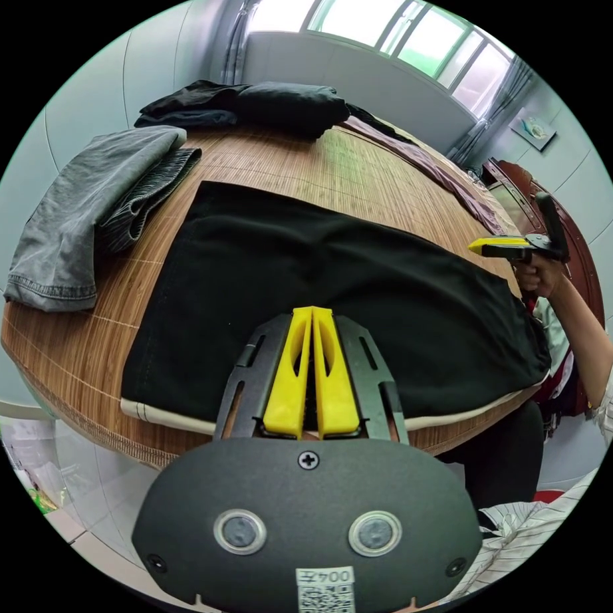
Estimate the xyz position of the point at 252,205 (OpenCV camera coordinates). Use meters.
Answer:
(-0.071, -0.134, 0.222)

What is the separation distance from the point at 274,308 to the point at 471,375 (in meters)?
0.315

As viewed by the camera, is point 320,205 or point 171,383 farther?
point 320,205

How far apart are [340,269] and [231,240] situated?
0.434ft

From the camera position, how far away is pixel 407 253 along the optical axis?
0.890ft

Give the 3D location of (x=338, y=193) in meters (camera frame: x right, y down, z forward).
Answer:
(0.057, -0.206, 0.306)

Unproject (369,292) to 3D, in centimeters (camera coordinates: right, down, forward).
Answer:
(7.6, -1.8, 22.1)

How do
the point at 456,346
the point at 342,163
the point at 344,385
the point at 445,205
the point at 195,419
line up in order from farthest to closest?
1. the point at 445,205
2. the point at 342,163
3. the point at 456,346
4. the point at 195,419
5. the point at 344,385

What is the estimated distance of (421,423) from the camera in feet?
0.517

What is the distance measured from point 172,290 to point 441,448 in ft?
1.256

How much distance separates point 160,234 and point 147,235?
0.021m

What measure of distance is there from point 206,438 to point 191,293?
138 millimetres

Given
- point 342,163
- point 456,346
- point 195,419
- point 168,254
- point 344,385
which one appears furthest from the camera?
point 342,163

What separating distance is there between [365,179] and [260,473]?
48.4 centimetres

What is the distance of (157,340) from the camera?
14.1 cm

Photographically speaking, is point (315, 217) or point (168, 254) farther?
point (315, 217)

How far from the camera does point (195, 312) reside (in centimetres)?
16.1

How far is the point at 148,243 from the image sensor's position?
18.0 cm

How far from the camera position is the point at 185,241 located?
0.618 feet

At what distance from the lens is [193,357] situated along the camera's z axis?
0.145 m

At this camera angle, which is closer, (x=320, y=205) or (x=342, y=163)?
(x=320, y=205)

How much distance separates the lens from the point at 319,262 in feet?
0.708

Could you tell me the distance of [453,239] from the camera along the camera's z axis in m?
0.384
